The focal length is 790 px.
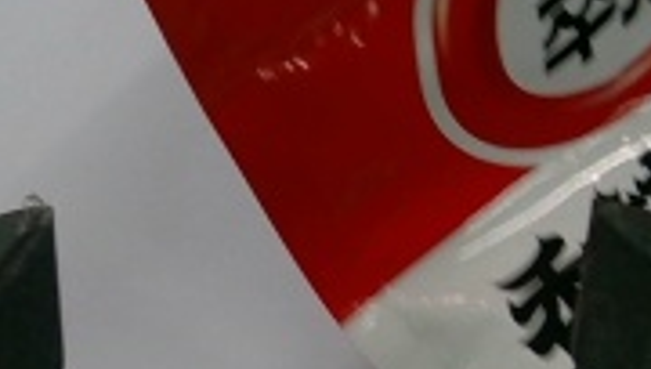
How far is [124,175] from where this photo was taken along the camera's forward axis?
0.746ft

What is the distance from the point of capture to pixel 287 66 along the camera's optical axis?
133mm

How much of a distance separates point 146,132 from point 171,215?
3.4 cm

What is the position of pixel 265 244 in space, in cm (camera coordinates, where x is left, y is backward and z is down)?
(1.6, -20.8, 1.6)

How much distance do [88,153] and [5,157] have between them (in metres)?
0.028

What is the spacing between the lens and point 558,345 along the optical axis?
15.5 centimetres

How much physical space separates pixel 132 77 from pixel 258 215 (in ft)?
0.241

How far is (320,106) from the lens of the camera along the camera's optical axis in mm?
139

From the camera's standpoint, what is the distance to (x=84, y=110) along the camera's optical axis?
246mm

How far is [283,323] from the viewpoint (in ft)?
0.636

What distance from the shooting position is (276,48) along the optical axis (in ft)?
0.428

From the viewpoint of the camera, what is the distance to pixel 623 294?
0.094 m

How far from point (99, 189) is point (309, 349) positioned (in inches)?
3.20

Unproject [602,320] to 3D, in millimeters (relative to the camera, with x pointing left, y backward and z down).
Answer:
(-33, -98, 16)

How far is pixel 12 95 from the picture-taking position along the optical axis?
0.253 meters

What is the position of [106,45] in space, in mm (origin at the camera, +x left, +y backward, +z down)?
(75, -264, -48)
